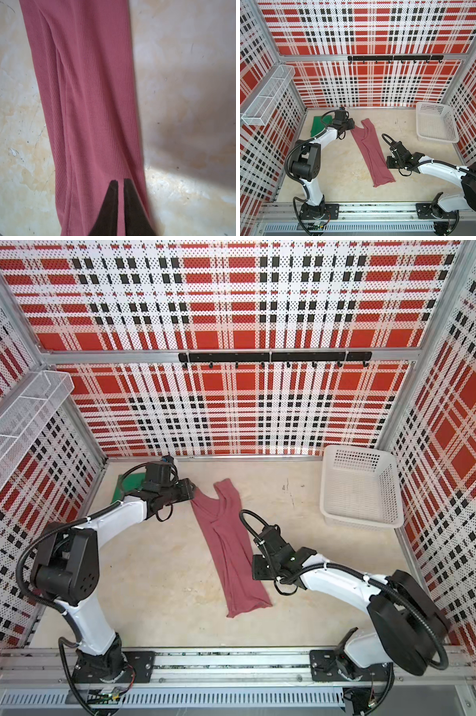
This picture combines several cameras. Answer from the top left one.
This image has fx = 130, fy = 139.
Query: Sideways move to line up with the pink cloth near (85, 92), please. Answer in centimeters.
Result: Maybe 3.7 centimeters left.
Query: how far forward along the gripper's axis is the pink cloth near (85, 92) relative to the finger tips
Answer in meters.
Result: That'd be 0.080 meters.
